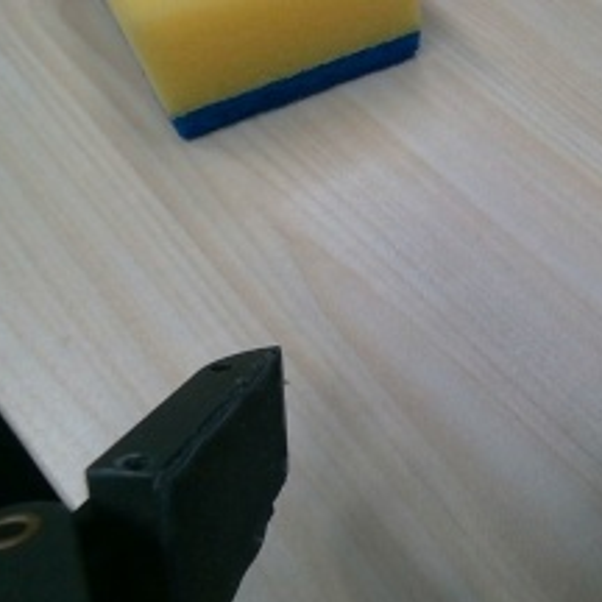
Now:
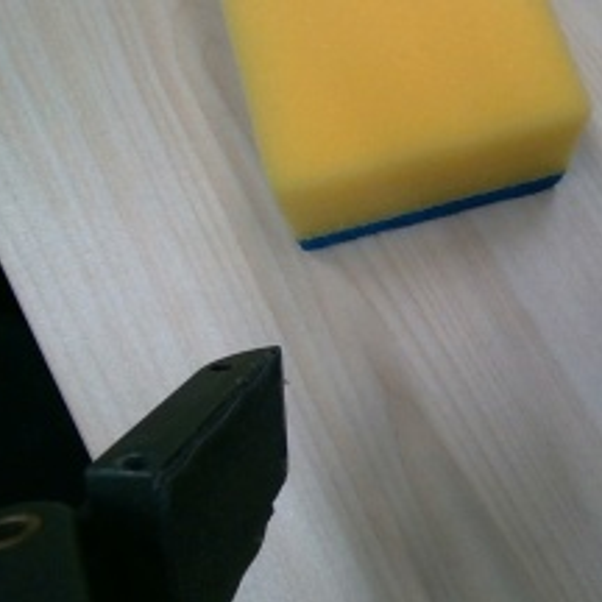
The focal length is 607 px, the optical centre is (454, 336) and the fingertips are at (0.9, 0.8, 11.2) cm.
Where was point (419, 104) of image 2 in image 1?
out of view
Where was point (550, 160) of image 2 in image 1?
[400, 15]
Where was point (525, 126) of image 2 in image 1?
out of view
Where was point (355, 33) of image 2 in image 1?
out of view
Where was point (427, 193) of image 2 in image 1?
[291, 50]
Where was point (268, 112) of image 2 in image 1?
out of view
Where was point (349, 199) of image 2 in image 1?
[213, 48]
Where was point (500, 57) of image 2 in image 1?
out of view
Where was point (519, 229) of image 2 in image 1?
[403, 102]
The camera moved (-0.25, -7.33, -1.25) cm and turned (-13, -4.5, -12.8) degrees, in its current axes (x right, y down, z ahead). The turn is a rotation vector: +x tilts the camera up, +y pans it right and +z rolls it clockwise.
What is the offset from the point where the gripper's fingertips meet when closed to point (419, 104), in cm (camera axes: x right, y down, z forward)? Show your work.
Match in image 1: out of view, so can't triangulate
Depth ≈ 12.5 cm
Right of the camera = (x − centre x) × depth / focal length = (419 − 454) × 12.5 / 607 = -0.7 cm
Down from the camera = (y − centre y) × depth / focal length = (104 − 336) × 12.5 / 607 = -4.8 cm
From the fingertips = (right, down, depth) − fingertips = (-0.7, -4.8, 12.5) − (0.9, 0.8, 11.2) = (-1.6, -5.6, 1.3) cm
Between the fingers? no
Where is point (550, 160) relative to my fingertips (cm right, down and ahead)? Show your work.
Match in image 1: (400, 15)
Lens distortion: small
Corrected for the turn = (400, 15) rotated by (13, 4.5, 12.8) degrees = (544, -188)
Parallax in y = -188 − 160 = -348 px
Pixels from centre = -188 − 336 = -524 px
Depth = (focal length × move down − pixels from centre × move ahead) / parallax = (607 × (-7.33) − (-524) × (-1.25)) / (-348) = (-4449.31 − 655) / (-348) = -5104.31 / (-348) = 14.7 cm
Right of the camera = (x − centre x) × depth / focal length = (550 − 454) × 14.7 / 607 = 2.3 cm
Down from the camera = (y − centre y) × depth / focal length = (160 − 336) × 14.7 / 607 = -4.3 cm
From the fingertips = (right, down, depth) − fingertips = (2.3, -4.3, 14.7) − (0.9, 0.8, 11.2) = (1.4, -5.1, 3.5) cm
Between the fingers? no
